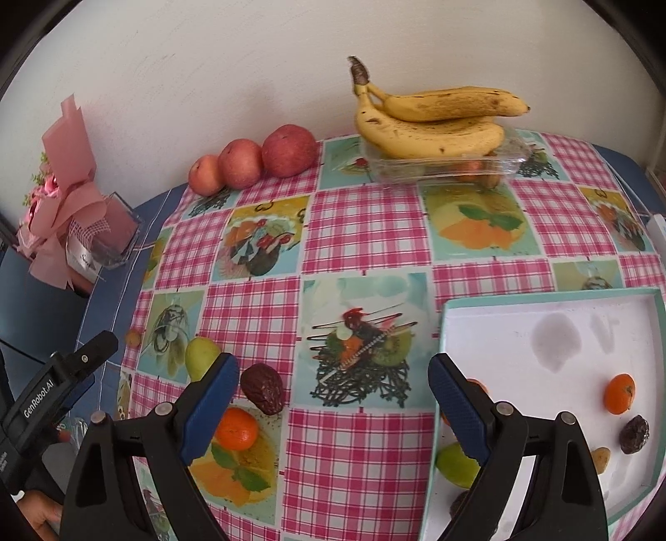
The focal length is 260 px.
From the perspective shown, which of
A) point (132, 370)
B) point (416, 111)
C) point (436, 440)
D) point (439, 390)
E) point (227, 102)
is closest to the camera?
point (439, 390)

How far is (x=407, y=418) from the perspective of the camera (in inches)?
6.65

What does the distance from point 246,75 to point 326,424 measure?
445 mm

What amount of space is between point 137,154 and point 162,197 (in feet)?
0.398

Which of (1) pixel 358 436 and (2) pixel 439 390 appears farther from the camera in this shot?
(1) pixel 358 436

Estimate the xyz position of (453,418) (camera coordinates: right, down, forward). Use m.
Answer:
(0.047, 0.051, 0.080)

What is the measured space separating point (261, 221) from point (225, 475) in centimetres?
28.6

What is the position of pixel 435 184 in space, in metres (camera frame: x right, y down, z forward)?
(0.118, -0.116, 0.258)

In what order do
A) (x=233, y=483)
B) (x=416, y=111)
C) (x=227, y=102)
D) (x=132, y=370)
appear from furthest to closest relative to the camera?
(x=227, y=102)
(x=132, y=370)
(x=416, y=111)
(x=233, y=483)

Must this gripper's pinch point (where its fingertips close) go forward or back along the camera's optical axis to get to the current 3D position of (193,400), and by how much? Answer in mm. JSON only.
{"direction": "back", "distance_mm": 55}

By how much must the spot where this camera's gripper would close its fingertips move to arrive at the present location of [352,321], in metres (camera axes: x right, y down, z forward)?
(0.017, -0.007, 0.087)

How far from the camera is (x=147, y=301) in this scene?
31.0 centimetres

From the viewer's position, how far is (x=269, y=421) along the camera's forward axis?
0.640ft

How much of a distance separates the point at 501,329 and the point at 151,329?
1.323 feet

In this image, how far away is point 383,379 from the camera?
18.8 centimetres

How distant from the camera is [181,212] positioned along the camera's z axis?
1.258 feet

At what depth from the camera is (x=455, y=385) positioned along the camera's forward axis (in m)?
0.082

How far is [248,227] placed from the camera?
300 millimetres

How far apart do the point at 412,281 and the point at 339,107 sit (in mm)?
285

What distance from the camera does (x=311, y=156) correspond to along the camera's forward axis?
0.316 m

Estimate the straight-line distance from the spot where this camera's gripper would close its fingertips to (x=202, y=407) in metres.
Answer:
0.072

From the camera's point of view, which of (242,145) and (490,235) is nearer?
(490,235)

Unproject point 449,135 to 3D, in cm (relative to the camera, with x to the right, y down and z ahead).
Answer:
(11.5, -14.7, 19.9)

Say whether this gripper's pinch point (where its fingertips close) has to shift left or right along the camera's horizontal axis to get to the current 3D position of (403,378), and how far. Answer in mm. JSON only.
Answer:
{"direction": "right", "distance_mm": 55}

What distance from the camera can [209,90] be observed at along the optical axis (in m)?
0.280

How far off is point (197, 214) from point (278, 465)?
14.44 inches
